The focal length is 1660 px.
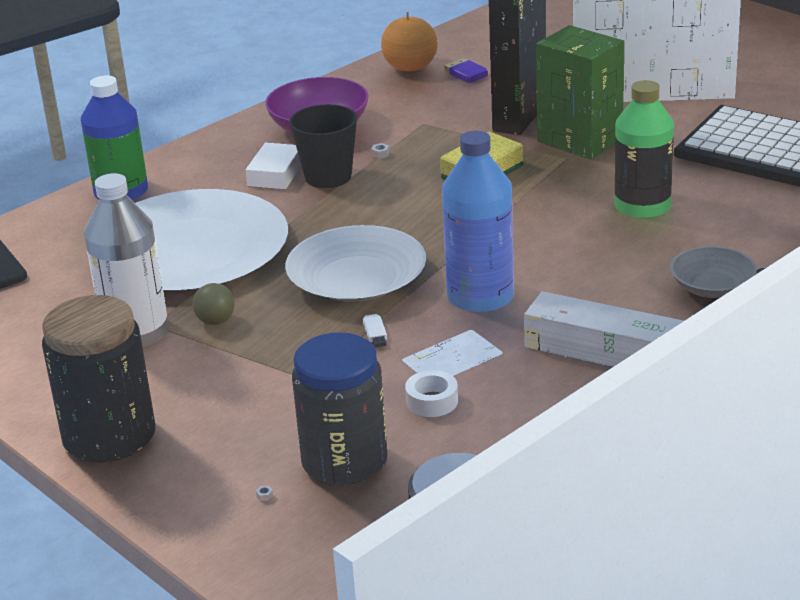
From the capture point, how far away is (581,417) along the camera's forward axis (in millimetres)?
1255

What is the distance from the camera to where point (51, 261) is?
1832 millimetres

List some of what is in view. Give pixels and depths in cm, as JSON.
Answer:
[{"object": "plug", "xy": [466, 70], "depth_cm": 216.5}, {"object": "bottle", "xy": [644, 154], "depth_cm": 179.8}]

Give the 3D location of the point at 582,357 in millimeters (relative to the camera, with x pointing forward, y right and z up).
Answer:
(1612, 177, -56)

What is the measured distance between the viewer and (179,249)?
1.828 m

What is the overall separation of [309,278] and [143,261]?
0.653 ft

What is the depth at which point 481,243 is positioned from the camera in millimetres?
1654

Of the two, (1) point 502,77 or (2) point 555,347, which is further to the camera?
(1) point 502,77

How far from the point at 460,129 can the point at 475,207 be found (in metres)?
0.432

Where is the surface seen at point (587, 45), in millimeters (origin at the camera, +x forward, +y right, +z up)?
(1923, 217, 295)

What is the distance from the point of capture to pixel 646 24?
202.7 cm

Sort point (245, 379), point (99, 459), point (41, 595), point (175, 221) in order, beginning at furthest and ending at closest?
1. point (41, 595)
2. point (175, 221)
3. point (245, 379)
4. point (99, 459)

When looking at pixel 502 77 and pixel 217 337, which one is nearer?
pixel 217 337

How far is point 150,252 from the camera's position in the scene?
163.6 cm

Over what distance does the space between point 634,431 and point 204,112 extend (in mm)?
2443

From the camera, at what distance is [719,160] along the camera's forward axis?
1921 mm

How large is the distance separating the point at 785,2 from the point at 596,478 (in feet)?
3.913

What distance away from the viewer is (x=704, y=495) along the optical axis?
143.6cm
